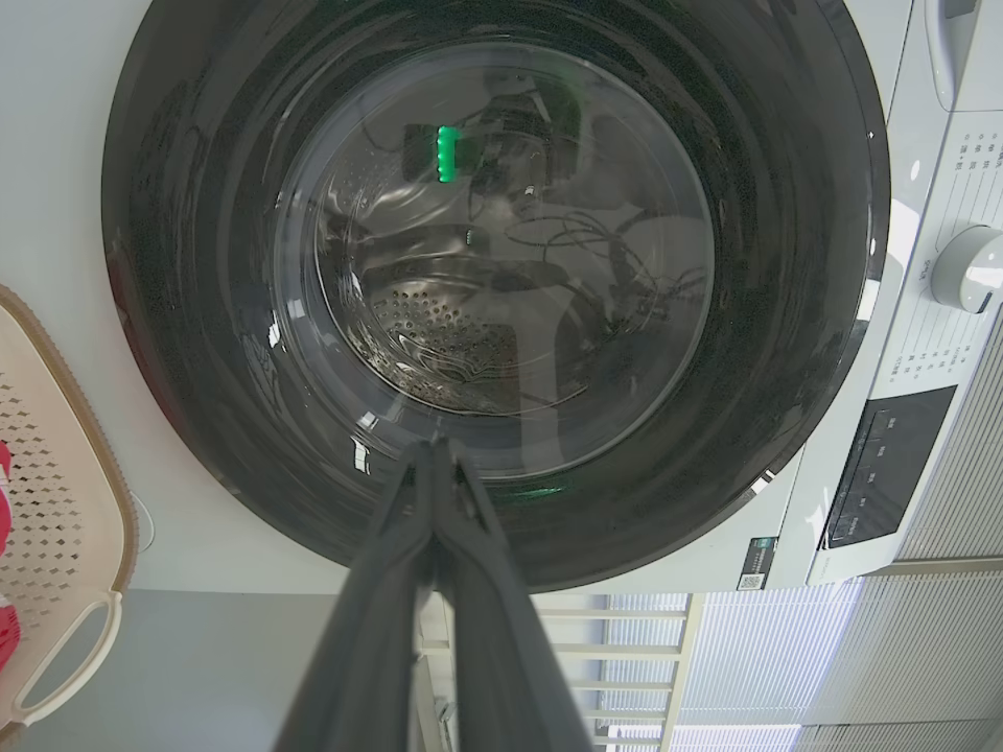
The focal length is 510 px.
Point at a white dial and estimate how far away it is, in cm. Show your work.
Pixel: (985, 257)
Opposite edges: (966, 310), (992, 228)
Size in pixels = sqrt((992 - 966)^2 + (310 - 228)^2) = 86 px
Physical size ≈ 4.7 cm
Distance from the camera = focal length * physical size / size in pixels = 510 * 4.7 / 86 = 27.9 cm
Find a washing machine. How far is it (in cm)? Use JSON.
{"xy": [590, 236], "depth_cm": 32.8}
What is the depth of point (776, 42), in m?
0.235
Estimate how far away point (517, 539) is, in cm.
37.6
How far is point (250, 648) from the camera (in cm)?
81.3
